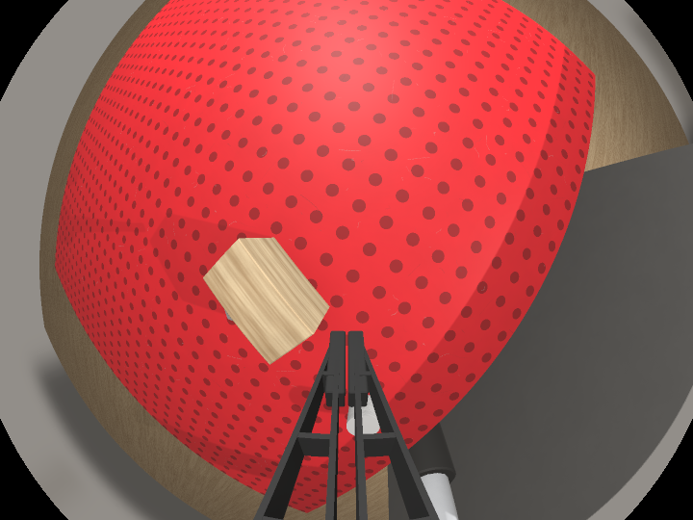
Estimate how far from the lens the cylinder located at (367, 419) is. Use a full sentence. From where the picture was taken, the cylinder located at (367, 419) is about 22.0 centimeters away.
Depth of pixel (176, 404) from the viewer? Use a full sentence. Measured from the camera, pixel (176, 404) is 30.3 centimeters away.
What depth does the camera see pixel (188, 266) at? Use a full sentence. From where the picture was taken, pixel (188, 266) is about 26.7 centimeters away.
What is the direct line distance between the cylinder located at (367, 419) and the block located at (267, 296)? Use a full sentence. The block located at (267, 296) lies at a distance from the cylinder located at (367, 419) of about 17.5 centimeters.
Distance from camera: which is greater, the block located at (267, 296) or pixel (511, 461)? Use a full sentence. Comparing the block located at (267, 296) with pixel (511, 461), the object at greater depth is pixel (511, 461).
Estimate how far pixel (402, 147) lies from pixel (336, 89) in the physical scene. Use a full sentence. From pixel (336, 89) to pixel (402, 147) it is 10.8 centimeters.
